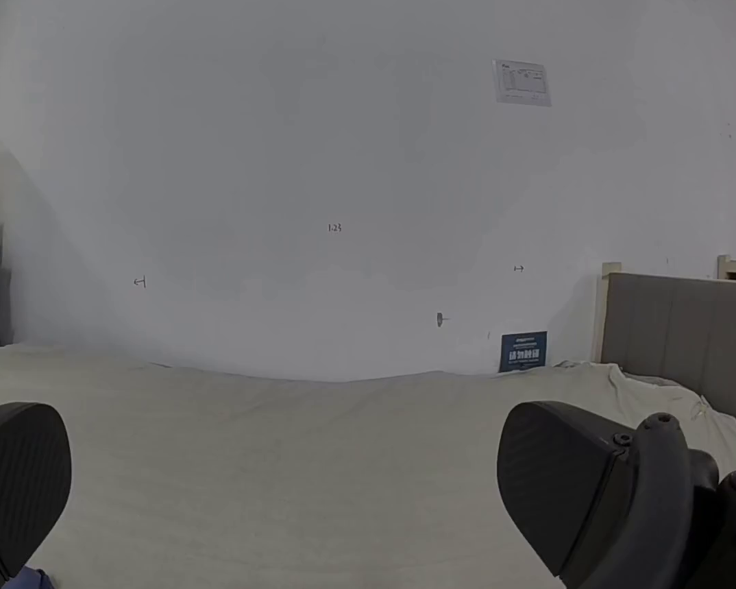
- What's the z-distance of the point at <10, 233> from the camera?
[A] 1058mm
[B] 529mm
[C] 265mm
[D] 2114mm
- A
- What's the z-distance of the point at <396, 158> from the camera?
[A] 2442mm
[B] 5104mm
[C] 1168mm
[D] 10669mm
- C
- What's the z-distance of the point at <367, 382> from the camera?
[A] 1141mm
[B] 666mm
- A
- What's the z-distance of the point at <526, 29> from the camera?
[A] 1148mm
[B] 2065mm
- A
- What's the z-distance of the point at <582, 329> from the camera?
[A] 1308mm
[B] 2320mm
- A
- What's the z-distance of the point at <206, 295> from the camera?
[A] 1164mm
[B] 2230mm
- A
